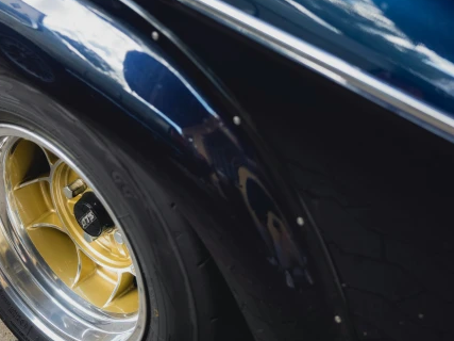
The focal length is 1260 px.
In reality, the wheel spoke at x=57, y=254 is 0.05 m wide.
Depth-wise, of the black tire at x=147, y=227 and the wheel spoke at x=57, y=254, the nearer is the black tire.
The overall length of the wheel center cap at x=91, y=216 works out to 0.06 m.
The gold alloy wheel at x=52, y=243 sits 1.81 m from the camera.
